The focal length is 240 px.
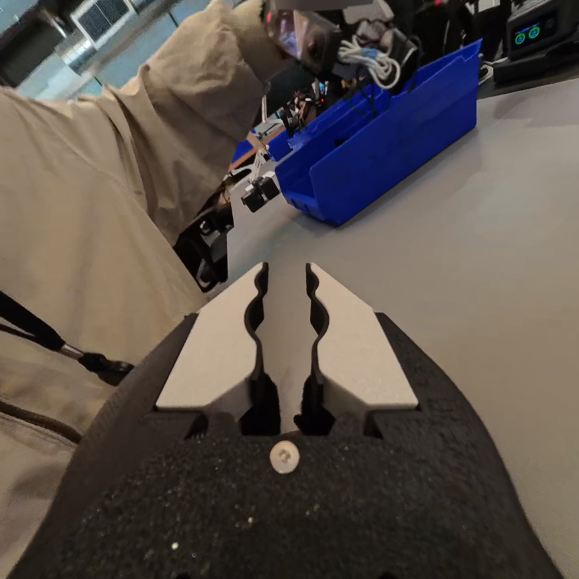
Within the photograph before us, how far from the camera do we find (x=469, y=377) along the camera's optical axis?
0.498 ft

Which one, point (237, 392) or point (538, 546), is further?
point (237, 392)

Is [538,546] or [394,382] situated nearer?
[538,546]

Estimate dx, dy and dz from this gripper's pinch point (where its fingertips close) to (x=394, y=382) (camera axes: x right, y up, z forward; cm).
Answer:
(3.1, -4.1, -8.4)

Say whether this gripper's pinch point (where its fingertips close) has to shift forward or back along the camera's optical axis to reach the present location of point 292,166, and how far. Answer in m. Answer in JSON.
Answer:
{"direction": "forward", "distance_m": 0.363}

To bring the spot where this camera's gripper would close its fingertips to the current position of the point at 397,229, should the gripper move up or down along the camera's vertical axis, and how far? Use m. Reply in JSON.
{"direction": "up", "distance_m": 0.060}

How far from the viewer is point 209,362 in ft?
0.245

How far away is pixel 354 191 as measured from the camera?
1.200 ft

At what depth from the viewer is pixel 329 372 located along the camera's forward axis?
0.234 ft

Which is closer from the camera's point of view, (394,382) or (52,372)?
(394,382)

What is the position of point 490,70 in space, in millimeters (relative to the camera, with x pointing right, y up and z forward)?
(433, 473, 524)

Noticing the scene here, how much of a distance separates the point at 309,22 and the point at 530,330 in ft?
1.231

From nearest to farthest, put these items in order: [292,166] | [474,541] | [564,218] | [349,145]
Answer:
[474,541]
[564,218]
[349,145]
[292,166]

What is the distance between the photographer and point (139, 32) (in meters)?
3.625

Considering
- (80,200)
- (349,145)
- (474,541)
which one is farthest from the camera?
(349,145)

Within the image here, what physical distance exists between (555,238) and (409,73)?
0.267 m

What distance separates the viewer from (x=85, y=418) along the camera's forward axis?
0.215m

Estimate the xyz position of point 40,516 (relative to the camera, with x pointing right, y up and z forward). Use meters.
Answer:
(-0.191, -0.174, 0.186)

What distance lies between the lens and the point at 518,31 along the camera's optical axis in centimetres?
38.7

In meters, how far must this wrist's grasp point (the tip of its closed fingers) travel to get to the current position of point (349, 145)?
0.264

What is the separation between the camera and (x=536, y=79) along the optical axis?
0.379m

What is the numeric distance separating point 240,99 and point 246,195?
1.463 feet

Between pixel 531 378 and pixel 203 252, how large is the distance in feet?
4.015

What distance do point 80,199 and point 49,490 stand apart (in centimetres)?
27.9

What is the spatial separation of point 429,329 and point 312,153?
18.04 inches

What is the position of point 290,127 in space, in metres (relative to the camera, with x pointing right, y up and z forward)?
(0.005, 0.817, 1.224)

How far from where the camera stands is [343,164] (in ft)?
1.114
